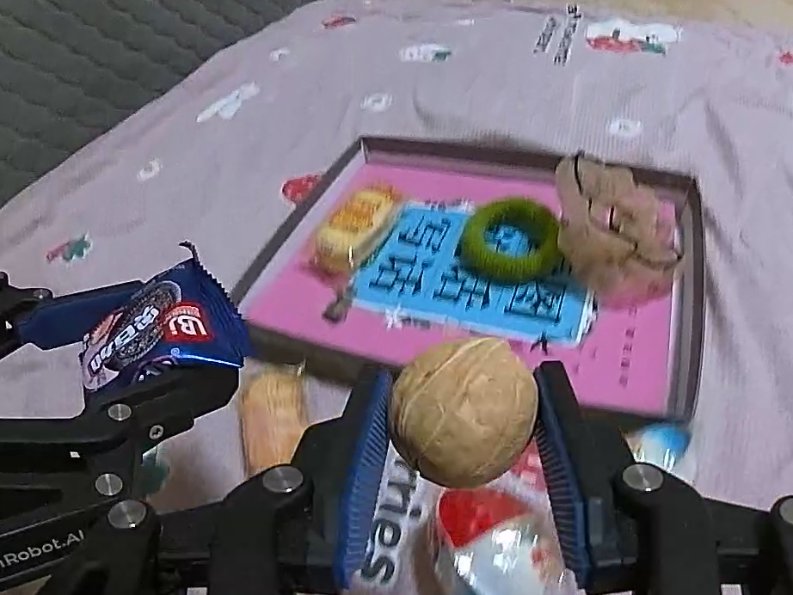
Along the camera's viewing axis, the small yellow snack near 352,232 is 15.1 inches out.
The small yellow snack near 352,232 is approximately 1.7 inches in width.
